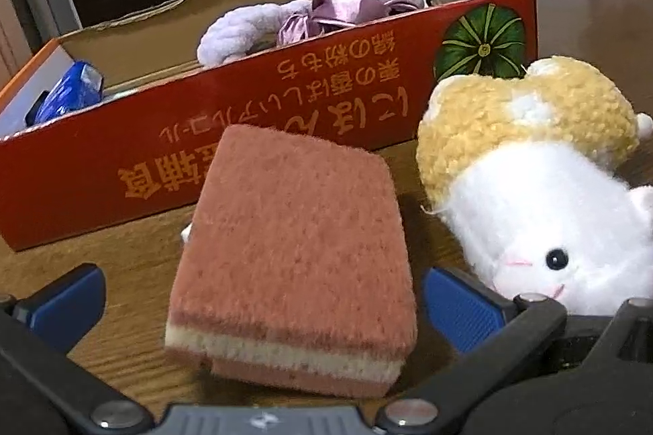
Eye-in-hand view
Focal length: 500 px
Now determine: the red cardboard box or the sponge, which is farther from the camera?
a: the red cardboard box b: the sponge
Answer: a: the red cardboard box
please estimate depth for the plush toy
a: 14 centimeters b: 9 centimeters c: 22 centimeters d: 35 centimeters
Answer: a: 14 centimeters
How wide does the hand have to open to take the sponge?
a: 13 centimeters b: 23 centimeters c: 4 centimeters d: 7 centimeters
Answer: d: 7 centimeters
